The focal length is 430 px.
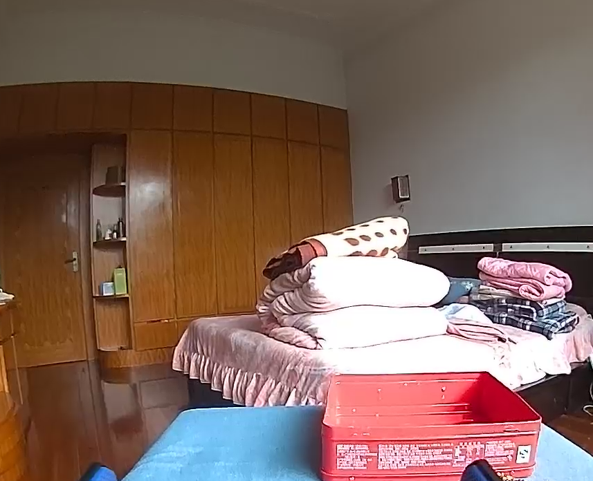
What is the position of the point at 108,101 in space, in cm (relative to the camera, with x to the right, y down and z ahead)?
(-162.9, -132.8, 341.3)

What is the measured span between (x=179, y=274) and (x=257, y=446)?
3.23 meters

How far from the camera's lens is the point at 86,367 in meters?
3.41

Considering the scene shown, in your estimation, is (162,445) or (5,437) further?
(5,437)

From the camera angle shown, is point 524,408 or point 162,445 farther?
point 162,445

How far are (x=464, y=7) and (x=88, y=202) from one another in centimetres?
378.3

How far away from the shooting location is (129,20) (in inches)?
139.23

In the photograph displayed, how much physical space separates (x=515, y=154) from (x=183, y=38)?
3.12 metres

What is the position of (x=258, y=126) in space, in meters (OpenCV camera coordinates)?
(-0.361, -1.139, 4.079)

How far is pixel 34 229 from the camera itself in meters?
3.49

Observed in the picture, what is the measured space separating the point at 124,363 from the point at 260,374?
7.337ft

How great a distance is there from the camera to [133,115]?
138.37 inches

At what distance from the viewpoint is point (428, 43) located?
3.56 metres

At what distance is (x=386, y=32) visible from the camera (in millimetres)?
4062

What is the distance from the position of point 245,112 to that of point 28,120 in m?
2.01

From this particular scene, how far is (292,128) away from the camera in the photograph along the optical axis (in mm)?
4260

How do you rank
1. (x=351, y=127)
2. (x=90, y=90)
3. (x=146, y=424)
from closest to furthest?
1. (x=146, y=424)
2. (x=90, y=90)
3. (x=351, y=127)

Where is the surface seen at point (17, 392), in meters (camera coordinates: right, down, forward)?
(-1.513, 0.727, 1.825)

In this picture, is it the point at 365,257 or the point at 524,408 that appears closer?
the point at 524,408

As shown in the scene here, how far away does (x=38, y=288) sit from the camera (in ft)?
11.35

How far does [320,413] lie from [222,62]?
4.00 meters

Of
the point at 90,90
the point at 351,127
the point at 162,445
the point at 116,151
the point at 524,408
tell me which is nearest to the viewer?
the point at 524,408

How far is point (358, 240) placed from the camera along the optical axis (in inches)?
61.34
